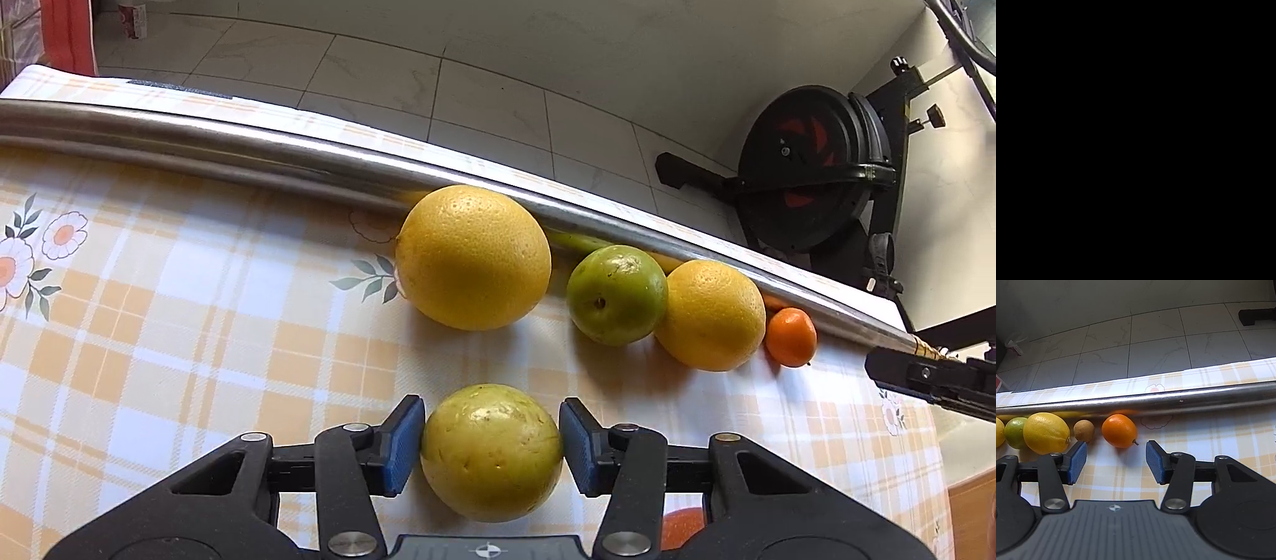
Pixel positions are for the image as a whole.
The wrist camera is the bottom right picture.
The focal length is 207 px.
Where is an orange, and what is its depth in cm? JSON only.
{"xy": [1120, 430], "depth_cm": 21.8}
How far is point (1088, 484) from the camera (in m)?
0.222
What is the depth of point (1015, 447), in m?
0.265
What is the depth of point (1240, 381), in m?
0.233
